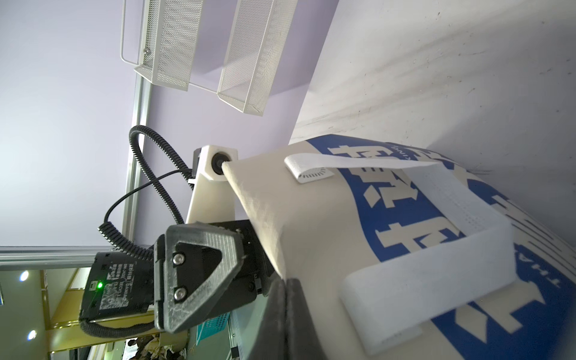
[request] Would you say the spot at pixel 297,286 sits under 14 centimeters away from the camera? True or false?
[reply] True.
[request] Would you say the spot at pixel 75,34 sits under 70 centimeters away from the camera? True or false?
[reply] True.
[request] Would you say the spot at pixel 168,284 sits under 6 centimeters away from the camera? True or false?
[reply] False.
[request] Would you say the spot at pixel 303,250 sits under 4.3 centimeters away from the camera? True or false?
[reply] False.
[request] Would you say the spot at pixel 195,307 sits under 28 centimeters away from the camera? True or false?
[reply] True.
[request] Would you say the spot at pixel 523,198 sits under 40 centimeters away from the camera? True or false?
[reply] True.
